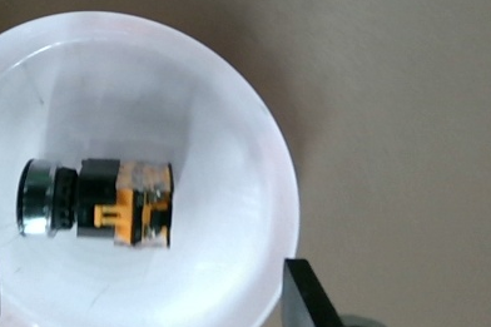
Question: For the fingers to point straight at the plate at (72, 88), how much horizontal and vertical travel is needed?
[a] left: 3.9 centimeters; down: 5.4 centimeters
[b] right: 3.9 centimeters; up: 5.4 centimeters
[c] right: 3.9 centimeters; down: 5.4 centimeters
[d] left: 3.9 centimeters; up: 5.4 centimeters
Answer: d

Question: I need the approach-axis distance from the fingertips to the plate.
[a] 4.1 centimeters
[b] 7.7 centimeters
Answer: b

